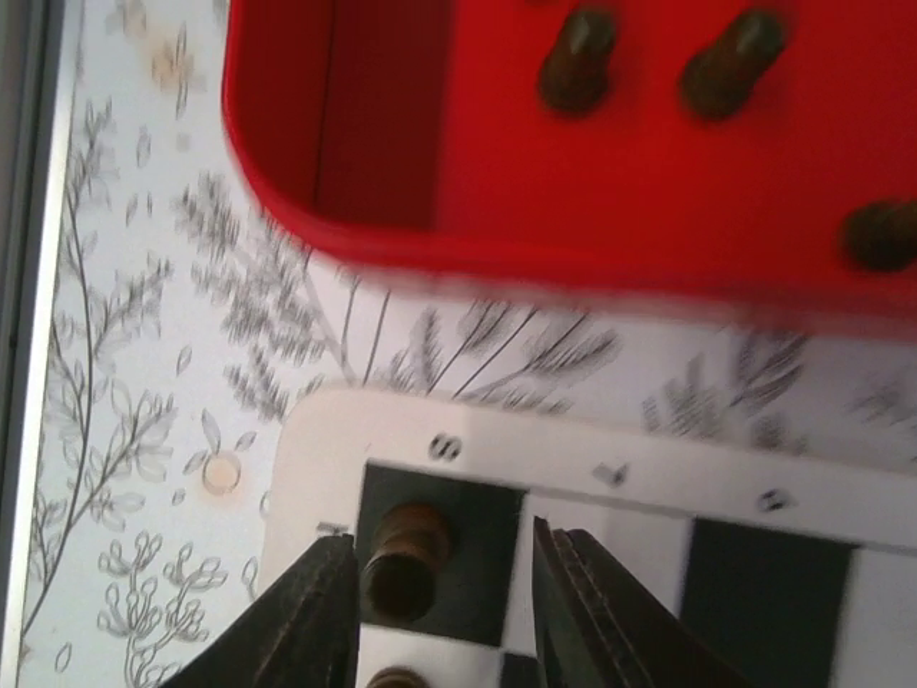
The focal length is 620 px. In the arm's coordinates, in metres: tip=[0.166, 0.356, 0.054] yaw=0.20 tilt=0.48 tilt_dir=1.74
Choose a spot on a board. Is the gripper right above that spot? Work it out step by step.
Board: pixel (856, 576)
Spot straight below the gripper: (459, 505)
Gap right in the image ≈ 0.089 m
Gap up in the image ≈ -0.016 m
Image right, in the arm's axes = (cos(yaw), sin(yaw)) = (cos(0.20), sin(0.20)) = (0.980, 0.199)
Image up, in the arm's axes = (-sin(yaw), cos(yaw)) = (-0.199, 0.980)
Move = gap right × image right + gap up × image up = 0.089 × (0.980, 0.199) + (-0.016) × (-0.199, 0.980) = (0.090, 0.002) m
New position = tip + move = (0.166, 0.356) + (0.090, 0.002) = (0.256, 0.358) m
Distance to move = √(0.090² + 0.002²) = 0.090 m
Lined up (within 0.02 m)? 0.090 ≥ 0.02, so no
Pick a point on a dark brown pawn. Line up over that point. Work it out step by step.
Dark brown pawn: pixel (572, 79)
Spot straight below the gripper: (459, 505)
Gap right in the image ≈ 0.024 m
Gap up in the image ≈ 0.088 m
Image right, in the arm's axes = (cos(yaw), sin(yaw)) = (cos(0.20), sin(0.20)) = (0.980, 0.199)
Image up, in the arm's axes = (-sin(yaw), cos(yaw)) = (-0.199, 0.980)
Move = gap right × image right + gap up × image up = 0.024 × (0.980, 0.199) + 0.088 × (-0.199, 0.980) = (0.006, 0.091) m
New position = tip + move = (0.166, 0.356) + (0.006, 0.091) = (0.172, 0.447) m
Distance to move = √(0.006² + 0.091²) = 0.091 m
Lined up already (within 0.02 m)? 0.091 ≥ 0.02, so no
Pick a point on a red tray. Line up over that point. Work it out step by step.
Red tray: pixel (416, 168)
Spot straight below the gripper: (459, 505)
Gap right in the image ≈ -0.008 m
Gap up in the image ≈ 0.076 m
Image right, in the arm's axes = (cos(yaw), sin(yaw)) = (cos(0.20), sin(0.20)) = (0.980, 0.199)
Image up, in the arm's axes = (-sin(yaw), cos(yaw)) = (-0.199, 0.980)
Move = gap right × image right + gap up × image up = -0.008 × (0.980, 0.199) + 0.076 × (-0.199, 0.980) = (-0.023, 0.073) m
New position = tip + move = (0.166, 0.356) + (-0.023, 0.073) = (0.143, 0.429) m
Distance to move = √((-0.023)² + 0.073²) = 0.077 m
Lined up already (within 0.02 m)? 0.077 ≥ 0.02, so no
